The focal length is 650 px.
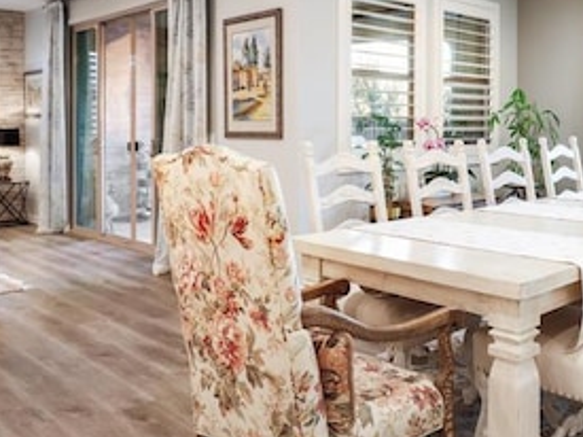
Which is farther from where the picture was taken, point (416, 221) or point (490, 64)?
point (490, 64)

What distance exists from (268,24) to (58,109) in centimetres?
388

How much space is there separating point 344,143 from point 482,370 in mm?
2650

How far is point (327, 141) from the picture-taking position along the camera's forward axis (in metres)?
4.59

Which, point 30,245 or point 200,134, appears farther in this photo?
point 30,245

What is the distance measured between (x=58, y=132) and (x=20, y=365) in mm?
4425

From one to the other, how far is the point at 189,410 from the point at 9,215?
6.55 meters

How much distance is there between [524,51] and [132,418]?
4.77 metres

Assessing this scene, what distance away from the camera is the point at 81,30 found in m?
7.43

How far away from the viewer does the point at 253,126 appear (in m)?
4.87

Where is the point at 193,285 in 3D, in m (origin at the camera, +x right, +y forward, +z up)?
(-0.23, 1.81, -0.16)

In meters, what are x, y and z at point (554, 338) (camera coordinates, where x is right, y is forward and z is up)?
(0.86, 2.06, -0.40)

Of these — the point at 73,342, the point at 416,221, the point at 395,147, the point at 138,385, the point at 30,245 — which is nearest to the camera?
the point at 416,221

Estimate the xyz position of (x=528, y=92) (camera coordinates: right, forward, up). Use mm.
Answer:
(2306, 5916, 1218)

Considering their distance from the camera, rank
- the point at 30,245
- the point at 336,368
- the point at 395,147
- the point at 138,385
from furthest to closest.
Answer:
the point at 30,245 → the point at 395,147 → the point at 138,385 → the point at 336,368

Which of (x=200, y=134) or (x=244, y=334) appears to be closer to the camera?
(x=244, y=334)

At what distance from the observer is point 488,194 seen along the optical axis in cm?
364

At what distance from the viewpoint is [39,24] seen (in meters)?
8.31

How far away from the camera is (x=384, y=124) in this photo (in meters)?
4.88

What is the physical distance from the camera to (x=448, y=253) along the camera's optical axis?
2.13 m

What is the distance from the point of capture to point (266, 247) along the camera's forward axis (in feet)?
4.96

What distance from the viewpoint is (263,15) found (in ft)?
15.2

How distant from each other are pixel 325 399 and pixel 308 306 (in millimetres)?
237
